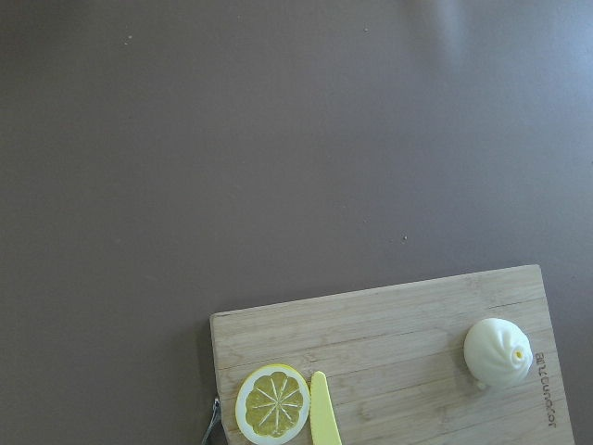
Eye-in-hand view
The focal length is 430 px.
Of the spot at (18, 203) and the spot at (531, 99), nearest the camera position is the spot at (18, 203).
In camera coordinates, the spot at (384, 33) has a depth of 442mm.
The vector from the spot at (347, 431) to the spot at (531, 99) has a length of 410mm.
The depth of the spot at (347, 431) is 344mm.
